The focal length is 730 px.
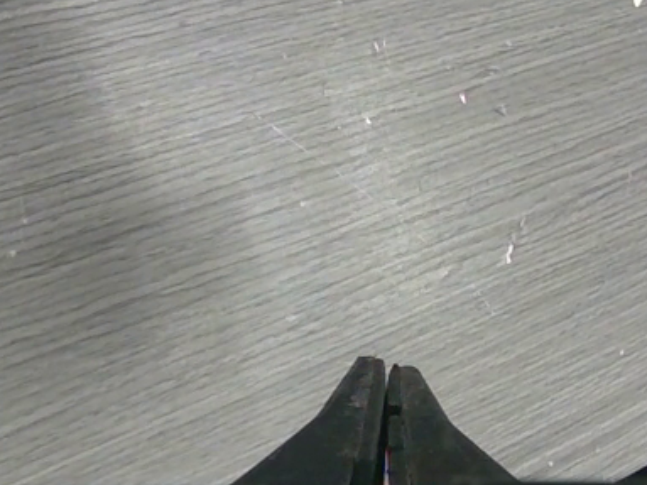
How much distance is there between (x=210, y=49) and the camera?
0.689 feet

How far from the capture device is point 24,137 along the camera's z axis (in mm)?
198

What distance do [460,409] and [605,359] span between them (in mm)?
68

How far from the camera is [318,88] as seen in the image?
22.2 centimetres

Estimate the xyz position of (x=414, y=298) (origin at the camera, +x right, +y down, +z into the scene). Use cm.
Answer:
(3.1, 1.9, 24.5)

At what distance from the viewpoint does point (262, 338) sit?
0.230m

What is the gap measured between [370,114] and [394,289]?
58 millimetres

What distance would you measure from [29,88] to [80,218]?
35mm

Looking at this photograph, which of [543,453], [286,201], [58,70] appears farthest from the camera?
[543,453]

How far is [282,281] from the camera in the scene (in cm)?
22.8

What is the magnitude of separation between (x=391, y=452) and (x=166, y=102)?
141 mm

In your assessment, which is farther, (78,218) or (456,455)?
(78,218)

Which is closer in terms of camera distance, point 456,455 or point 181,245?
point 456,455

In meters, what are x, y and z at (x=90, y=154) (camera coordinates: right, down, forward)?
(-0.062, -0.023, 0.204)

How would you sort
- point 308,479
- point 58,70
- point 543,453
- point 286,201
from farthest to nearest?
1. point 543,453
2. point 286,201
3. point 58,70
4. point 308,479

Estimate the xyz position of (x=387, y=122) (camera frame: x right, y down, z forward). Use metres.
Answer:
(0.021, -0.038, 0.232)

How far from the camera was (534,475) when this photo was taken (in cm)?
27.8

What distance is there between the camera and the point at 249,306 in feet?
0.741

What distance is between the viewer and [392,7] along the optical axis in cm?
22.6

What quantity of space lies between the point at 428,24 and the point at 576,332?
12.8cm

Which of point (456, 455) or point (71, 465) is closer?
point (456, 455)

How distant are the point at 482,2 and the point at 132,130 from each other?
11.7 cm

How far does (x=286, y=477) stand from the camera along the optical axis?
85mm
